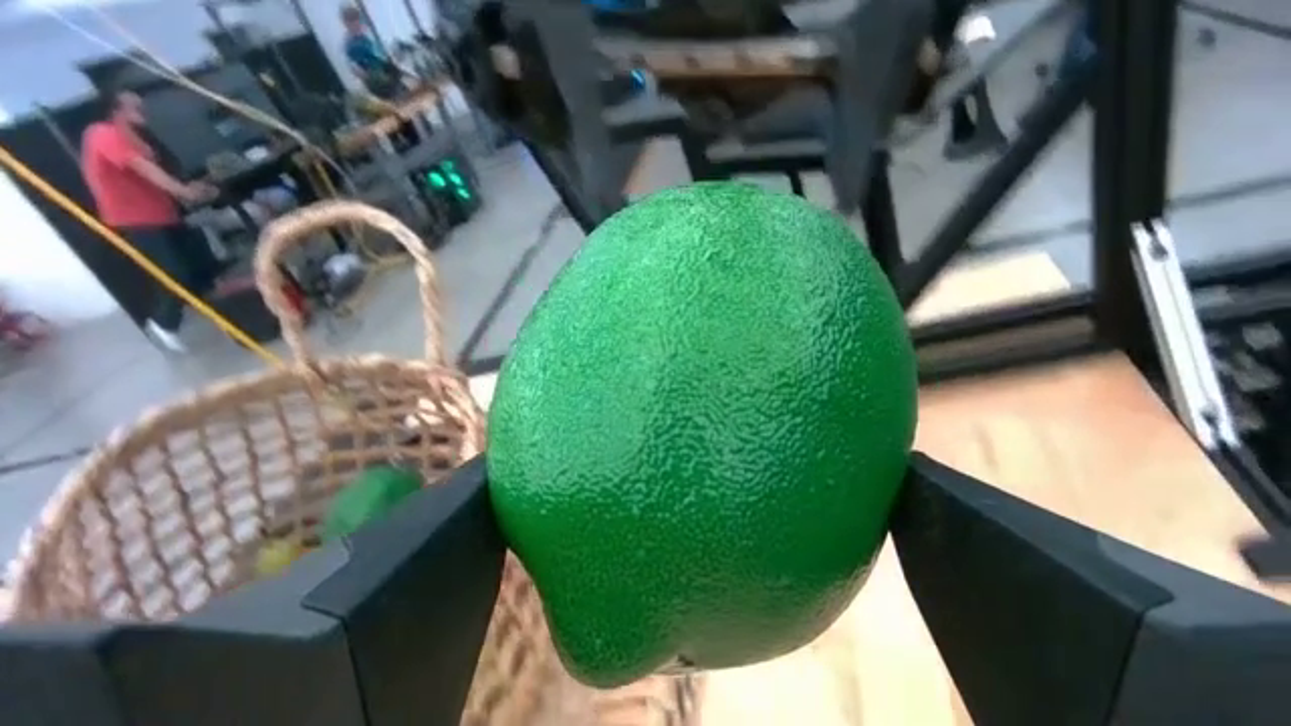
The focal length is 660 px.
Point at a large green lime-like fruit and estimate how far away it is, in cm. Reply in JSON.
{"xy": [696, 414], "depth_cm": 7.9}
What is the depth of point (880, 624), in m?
0.392
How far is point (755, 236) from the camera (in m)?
0.086
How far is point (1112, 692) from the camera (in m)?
0.063
